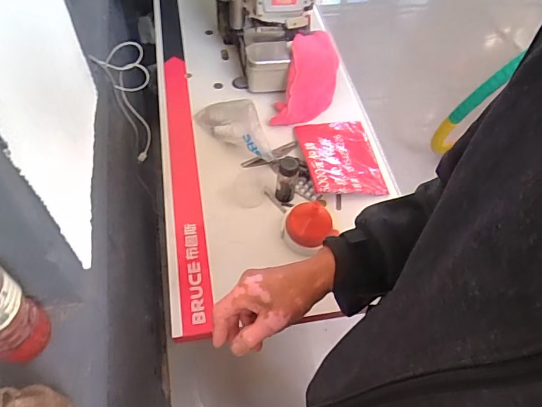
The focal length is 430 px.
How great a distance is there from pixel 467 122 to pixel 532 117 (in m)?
1.520

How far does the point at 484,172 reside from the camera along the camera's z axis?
0.310m

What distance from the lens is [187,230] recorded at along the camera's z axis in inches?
34.33

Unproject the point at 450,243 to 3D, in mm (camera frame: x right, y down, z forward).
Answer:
(131, 29, 310)

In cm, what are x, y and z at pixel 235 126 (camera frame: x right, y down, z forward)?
(-8.3, -18.1, 100.4)

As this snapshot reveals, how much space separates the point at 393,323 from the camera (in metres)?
0.337

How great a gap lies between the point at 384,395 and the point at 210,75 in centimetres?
101.9

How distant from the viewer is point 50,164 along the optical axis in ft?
1.999

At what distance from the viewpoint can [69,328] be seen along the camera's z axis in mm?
512

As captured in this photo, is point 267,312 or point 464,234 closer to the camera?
point 464,234

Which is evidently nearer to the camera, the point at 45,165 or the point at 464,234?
the point at 464,234

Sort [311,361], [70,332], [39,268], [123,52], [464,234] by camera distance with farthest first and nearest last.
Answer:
[311,361], [123,52], [70,332], [39,268], [464,234]

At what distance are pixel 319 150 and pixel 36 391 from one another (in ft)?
2.453

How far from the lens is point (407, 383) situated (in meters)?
0.278

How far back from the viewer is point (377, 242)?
0.485 metres

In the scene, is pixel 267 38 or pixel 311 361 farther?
pixel 311 361

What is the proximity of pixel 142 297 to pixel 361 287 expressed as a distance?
0.843 meters

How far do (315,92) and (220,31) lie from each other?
16.31 inches

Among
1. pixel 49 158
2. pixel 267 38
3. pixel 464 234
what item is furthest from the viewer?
pixel 267 38

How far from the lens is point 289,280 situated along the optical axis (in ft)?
1.603

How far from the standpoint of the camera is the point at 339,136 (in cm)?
104.4

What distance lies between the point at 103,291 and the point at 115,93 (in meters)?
0.454

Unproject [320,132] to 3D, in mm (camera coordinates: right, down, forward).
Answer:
(122, -176, 1057)
